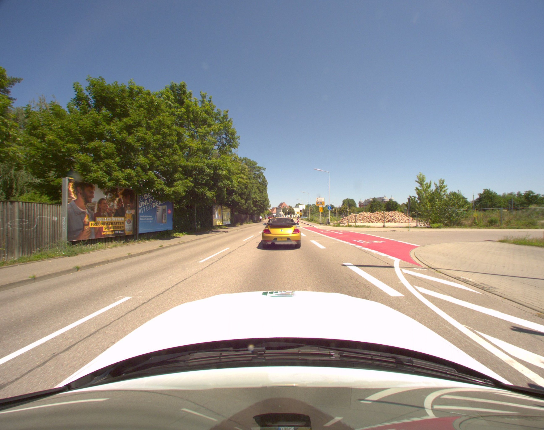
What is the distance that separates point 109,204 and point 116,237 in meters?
1.74

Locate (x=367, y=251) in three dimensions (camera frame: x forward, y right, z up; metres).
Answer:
(8.70, 3.92, -1.59)

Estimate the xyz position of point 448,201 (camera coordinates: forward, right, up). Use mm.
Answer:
(22268, 18849, 1355)

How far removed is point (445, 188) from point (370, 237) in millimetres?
16203

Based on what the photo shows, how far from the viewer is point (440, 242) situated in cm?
1158

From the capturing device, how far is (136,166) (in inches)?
429

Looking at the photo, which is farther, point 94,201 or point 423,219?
point 423,219

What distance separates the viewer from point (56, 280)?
18.2 feet

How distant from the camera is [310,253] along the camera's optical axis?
324 inches

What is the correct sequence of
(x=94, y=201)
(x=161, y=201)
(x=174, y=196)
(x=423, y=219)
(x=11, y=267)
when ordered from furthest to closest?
(x=423, y=219), (x=161, y=201), (x=174, y=196), (x=94, y=201), (x=11, y=267)

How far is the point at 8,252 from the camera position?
6498 mm

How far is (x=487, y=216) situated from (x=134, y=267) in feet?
107

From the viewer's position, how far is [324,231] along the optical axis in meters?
20.8

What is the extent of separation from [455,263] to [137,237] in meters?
14.9

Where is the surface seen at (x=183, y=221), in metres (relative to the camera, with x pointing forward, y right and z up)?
(16.92, -7.64, -0.63)

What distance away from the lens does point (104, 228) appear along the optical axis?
1005 cm

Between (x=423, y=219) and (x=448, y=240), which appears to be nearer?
(x=448, y=240)

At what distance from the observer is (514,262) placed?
20.1 feet

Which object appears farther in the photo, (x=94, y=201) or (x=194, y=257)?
(x=94, y=201)

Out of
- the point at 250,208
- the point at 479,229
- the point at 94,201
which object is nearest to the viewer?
the point at 94,201

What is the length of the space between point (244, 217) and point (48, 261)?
34704 mm

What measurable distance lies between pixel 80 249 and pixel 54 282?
12.5 feet

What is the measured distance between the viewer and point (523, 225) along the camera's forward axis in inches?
784
